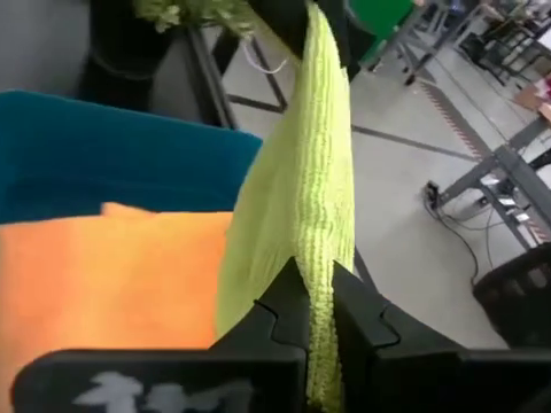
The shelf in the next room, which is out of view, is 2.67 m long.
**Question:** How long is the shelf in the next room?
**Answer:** The shelf in the next room is 2.67 m long.

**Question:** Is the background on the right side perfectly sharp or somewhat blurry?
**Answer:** Somewhat blurry

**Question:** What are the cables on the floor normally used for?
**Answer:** They are normally used to carry power or data to equipment.

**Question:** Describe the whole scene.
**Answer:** A black gripper is holding up a yellow-green ribbed cloth above a dark work surface. An orange cloth and a teal cloth lie to the left, with some green leaves near the top. On the right is a pale floor with cables and metal-framed workshop furniture.

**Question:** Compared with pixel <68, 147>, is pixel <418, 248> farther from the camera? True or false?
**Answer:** true

